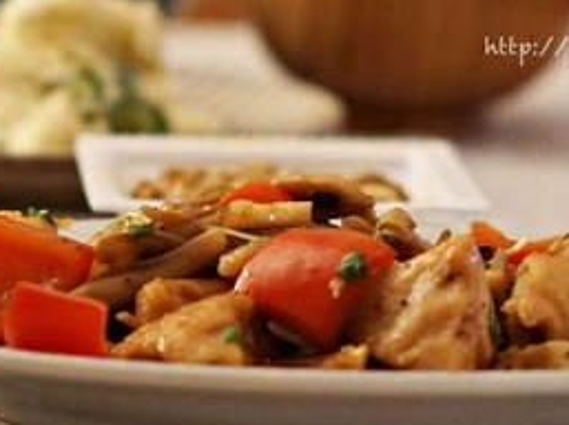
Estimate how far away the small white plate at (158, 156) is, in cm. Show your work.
Edge pixels: (79, 175), (473, 175)
Actual size ≈ 10.6 cm
Size in the image = 473 - 79 = 394 px
Focal length ≈ 4030 px
Distance from the camera = focal length * actual size / size in the image = 4030 * 10.6 / 394 = 108.4 cm
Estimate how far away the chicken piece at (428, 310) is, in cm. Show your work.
Edge pixels: (447, 234), (447, 371)
Actual size ≈ 3.0 cm
Size in the image = 371 - 234 = 137 px
Distance from the camera = focal length * actual size / size in the image = 4030 * 3.0 / 137 = 88.2 cm
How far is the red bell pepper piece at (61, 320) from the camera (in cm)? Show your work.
Edge pixels: (2, 314), (107, 328)
Actual size ≈ 2.3 cm
Size in the image = sqrt((107 - 2)^2 + (328 - 314)^2) = 106 px
Distance from the camera = focal length * actual size / size in the image = 4030 * 2.3 / 106 = 87.4 cm
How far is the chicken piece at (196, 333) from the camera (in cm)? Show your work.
Edge pixels: (118, 344), (259, 350)
Actual size ≈ 3.1 cm
Size in the image = sqrt((259 - 118)^2 + (350 - 344)^2) = 141 px
Distance from the camera = focal length * actual size / size in the image = 4030 * 3.1 / 141 = 88.6 cm
